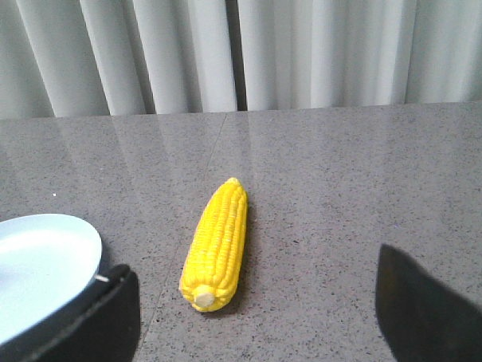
Do I correct left or right to get aligned with the plate located at column 50, row 251?

left

